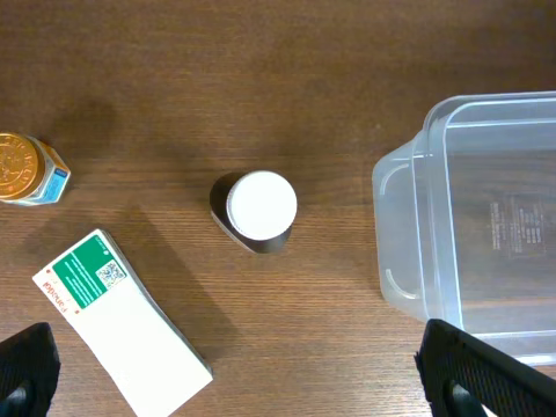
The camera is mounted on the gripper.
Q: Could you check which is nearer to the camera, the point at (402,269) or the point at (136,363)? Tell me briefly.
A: That's the point at (136,363).
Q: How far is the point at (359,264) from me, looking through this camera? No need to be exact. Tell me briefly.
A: Somewhere near 282 millimeters.
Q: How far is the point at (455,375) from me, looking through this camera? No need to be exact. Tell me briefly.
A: I'd estimate 84 millimeters.
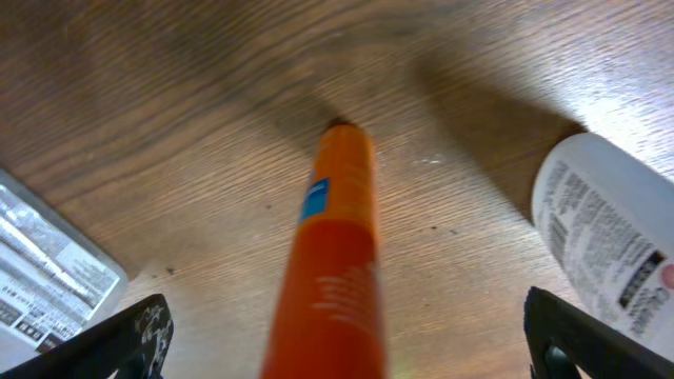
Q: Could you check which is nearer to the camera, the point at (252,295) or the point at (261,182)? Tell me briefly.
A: That's the point at (261,182).
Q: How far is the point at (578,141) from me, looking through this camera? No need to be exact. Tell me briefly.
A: Somewhere near 145 millimeters.
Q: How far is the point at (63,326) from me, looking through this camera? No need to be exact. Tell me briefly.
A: I'd estimate 161 millimeters.
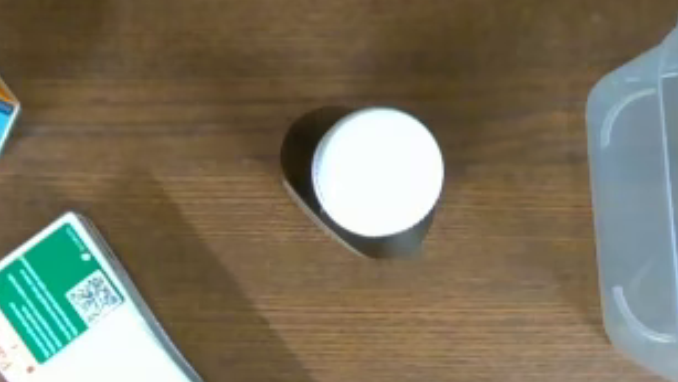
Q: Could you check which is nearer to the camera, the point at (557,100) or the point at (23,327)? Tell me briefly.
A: That's the point at (23,327).
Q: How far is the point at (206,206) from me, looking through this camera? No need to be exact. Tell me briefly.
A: Somewhere near 273 millimeters.
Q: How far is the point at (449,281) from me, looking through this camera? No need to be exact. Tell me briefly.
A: I'd estimate 277 millimeters.
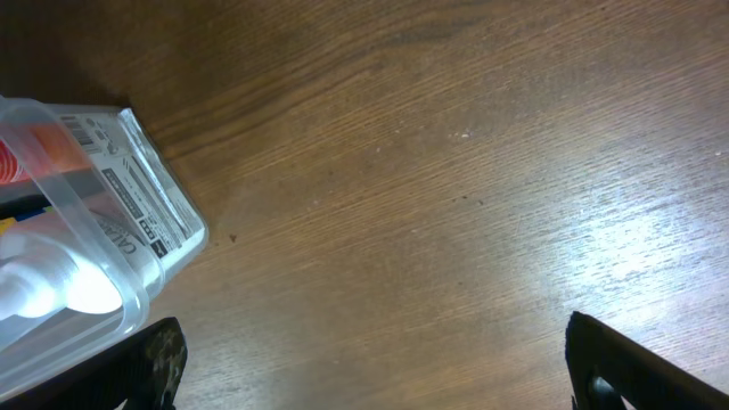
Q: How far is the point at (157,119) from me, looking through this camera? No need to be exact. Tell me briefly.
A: Somewhere near 249 millimeters.
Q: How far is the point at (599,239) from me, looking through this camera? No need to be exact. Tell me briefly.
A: I'd estimate 247 millimeters.
